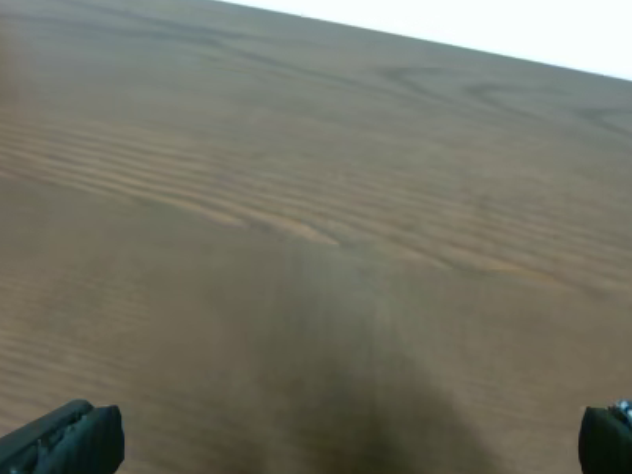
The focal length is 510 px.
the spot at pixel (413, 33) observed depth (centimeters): 57.4
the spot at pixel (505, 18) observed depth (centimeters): 54.0
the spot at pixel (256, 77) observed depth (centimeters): 47.8
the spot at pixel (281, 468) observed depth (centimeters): 22.9
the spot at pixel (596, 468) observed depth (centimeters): 9.0
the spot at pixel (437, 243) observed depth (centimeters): 34.0
